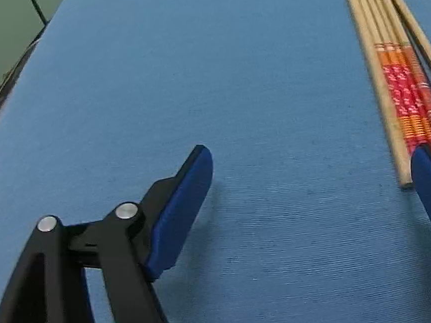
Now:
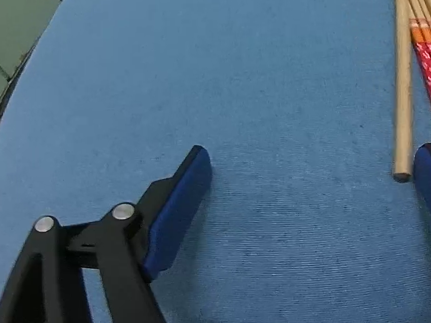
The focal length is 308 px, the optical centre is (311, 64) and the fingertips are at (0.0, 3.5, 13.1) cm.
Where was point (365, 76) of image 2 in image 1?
[337, 96]
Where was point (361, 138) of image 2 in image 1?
[335, 153]
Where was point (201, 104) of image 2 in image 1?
[189, 119]
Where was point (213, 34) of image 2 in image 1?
[197, 54]
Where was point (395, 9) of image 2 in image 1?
[364, 33]
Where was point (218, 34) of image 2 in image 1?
[201, 54]
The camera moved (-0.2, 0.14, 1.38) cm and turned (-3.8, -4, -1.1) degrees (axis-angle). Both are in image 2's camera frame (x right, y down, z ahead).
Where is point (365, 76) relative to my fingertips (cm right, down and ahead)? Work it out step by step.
Match in image 1: (337, 96)
Lens distortion: small
Corrected for the turn = (337, 96) rotated by (3.8, 4, 1.1) degrees = (358, 76)
Parallax in x = 358 - 365 = -7 px, too small to triangulate
Depth ≈ 14.9 cm
Right of the camera = (x - centre x) · depth / focal length = (365 - 311) · 14.9 / 308 = 2.6 cm
Down from the camera = (y - centre y) · depth / focal length = (76 - 64) · 14.9 / 308 = 0.6 cm
Offset = (right, down, depth) - fingertips = (2.6, 0.6, 14.9) - (0.0, 3.5, 13.1) = (2.6, -2.9, 1.8) cm
Between the fingers? no
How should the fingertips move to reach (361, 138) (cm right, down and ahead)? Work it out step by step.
Match in image 1: (335, 153)
Lens distortion: small
Corrected for the turn = (335, 153) rotated by (3.8, 4, 1.1) degrees = (355, 132)
Parallax in x = 355 - 361 = -6 px, too small to triangulate
Depth ≈ 12.9 cm
Right of the camera = (x - centre x) · depth / focal length = (361 - 311) · 12.9 / 308 = 2.1 cm
Down from the camera = (y - centre y) · depth / focal length = (138 - 64) · 12.9 / 308 = 3.1 cm
Offset = (right, down, depth) - fingertips = (2.1, 3.1, 12.9) - (0.0, 3.5, 13.1) = (2.1, -0.4, -0.2) cm
Between the fingers? maybe
